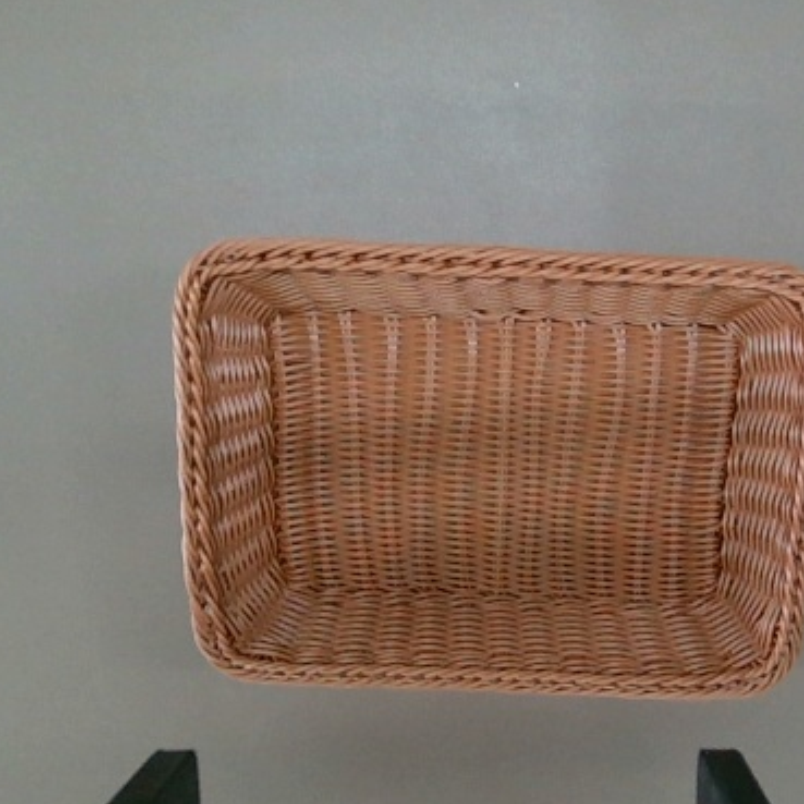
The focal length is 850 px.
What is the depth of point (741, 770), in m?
0.139
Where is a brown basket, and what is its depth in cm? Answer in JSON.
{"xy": [480, 467], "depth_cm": 50.9}
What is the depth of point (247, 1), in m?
0.456
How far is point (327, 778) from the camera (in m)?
0.555
